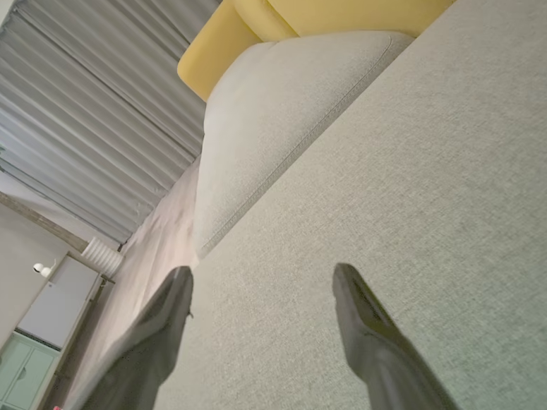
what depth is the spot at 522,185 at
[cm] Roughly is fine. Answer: 18 centimeters
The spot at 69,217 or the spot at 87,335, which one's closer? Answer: the spot at 87,335
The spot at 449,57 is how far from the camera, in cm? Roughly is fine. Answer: 32 centimeters
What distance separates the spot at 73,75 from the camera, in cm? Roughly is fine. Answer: 340 centimeters
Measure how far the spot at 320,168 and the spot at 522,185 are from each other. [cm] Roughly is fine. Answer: 20 centimeters
